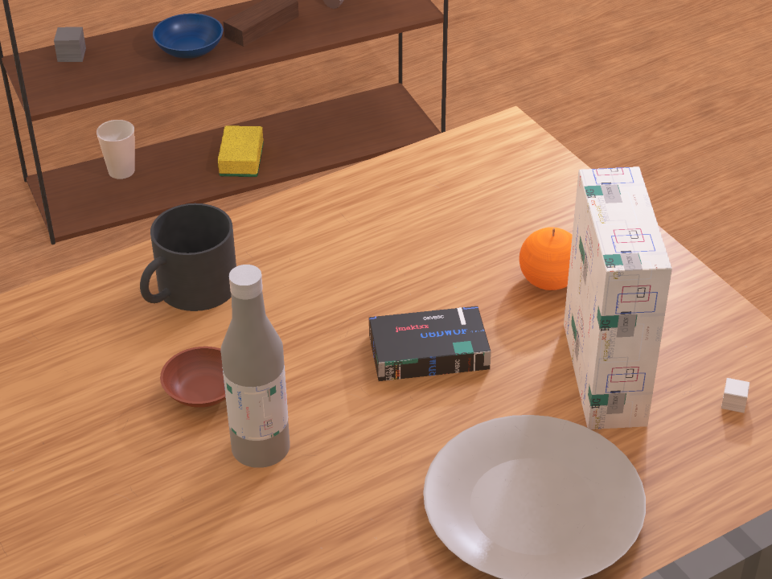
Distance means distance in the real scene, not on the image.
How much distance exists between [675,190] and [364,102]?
25.73 inches

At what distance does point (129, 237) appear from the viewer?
275.3 centimetres

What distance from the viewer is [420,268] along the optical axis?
1.754m

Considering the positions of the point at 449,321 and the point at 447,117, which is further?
the point at 447,117

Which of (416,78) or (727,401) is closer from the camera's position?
(727,401)

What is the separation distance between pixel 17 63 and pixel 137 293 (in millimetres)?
907

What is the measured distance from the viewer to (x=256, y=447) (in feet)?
4.933

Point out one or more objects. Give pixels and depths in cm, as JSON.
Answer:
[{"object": "bottle", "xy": [254, 375], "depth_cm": 143.8}, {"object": "mug", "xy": [194, 270], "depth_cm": 166.2}]

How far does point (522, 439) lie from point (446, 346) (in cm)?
14.1

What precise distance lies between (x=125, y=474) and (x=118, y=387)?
12.6 centimetres

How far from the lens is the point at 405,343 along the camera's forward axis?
5.307ft

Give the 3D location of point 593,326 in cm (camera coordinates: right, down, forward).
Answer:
(20.6, 3.6, 149.6)

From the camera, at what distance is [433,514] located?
145.3 centimetres

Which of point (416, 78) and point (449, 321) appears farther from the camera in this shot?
point (416, 78)

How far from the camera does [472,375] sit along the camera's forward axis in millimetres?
1620

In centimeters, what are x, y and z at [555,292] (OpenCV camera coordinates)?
(19.3, 0.3, 172.1)

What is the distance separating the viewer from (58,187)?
2.850 m

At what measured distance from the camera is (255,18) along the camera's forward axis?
8.958ft
